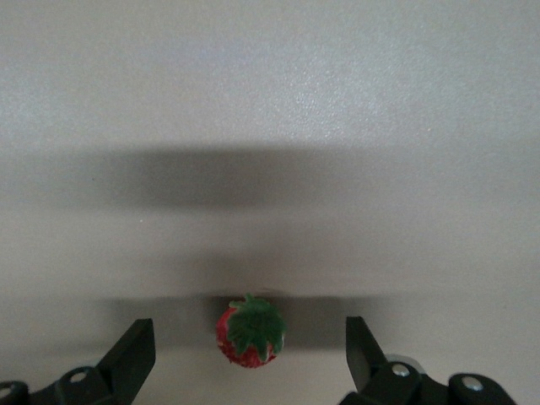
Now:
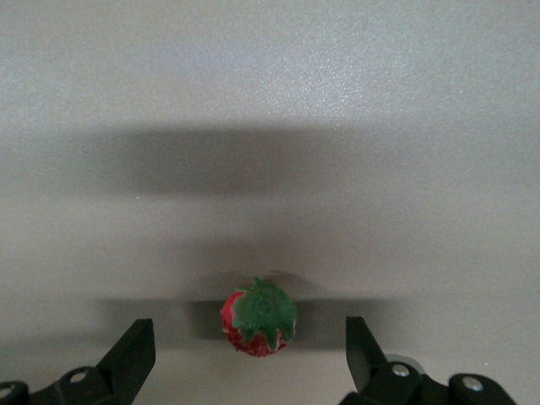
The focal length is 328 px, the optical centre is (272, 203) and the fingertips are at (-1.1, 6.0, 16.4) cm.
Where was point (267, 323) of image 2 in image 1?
[259, 336]
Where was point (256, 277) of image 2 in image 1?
[249, 293]
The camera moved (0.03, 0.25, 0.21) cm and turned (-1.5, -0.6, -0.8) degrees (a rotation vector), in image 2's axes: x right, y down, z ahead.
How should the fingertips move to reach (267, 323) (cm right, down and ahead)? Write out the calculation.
Match in image 1: (259, 336)
Lens distortion: small
Corrected for the turn = (259, 336) rotated by (1.5, 0.6, 0.8) degrees = (261, 326)
Disparity in x = 261 - 267 = -6 px, too small to triangulate
Depth by eye: about 13.5 cm
Right of the camera = (x - centre x) * depth / focal length = (267 - 272) * 13.5 / 328 = -0.2 cm
Down from the camera = (y - centre y) * depth / focal length = (323 - 203) * 13.5 / 328 = 4.9 cm
Offset = (right, down, depth) - fingertips = (-0.2, 4.9, 13.5) - (-1.1, 6.0, 16.4) = (0.9, -1.1, -2.9) cm
Between the fingers? maybe
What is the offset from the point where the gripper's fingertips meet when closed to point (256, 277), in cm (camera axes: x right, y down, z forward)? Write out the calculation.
Match in image 1: (249, 293)
Lens distortion: small
Corrected for the turn = (249, 293) rotated by (1.5, 0.6, 0.8) degrees = (251, 283)
Disparity in y = 283 - 277 = 6 px, too small to triangulate
Depth by eye: about 14.8 cm
Right of the camera = (x - centre x) * depth / focal length = (256 - 272) * 14.8 / 328 = -0.7 cm
Down from the camera = (y - centre y) * depth / focal length = (277 - 203) * 14.8 / 328 = 3.3 cm
Offset = (right, down, depth) - fingertips = (-0.7, 3.3, 14.8) - (-1.1, 6.0, 16.4) = (0.4, -2.7, -1.6) cm
Between the fingers? no
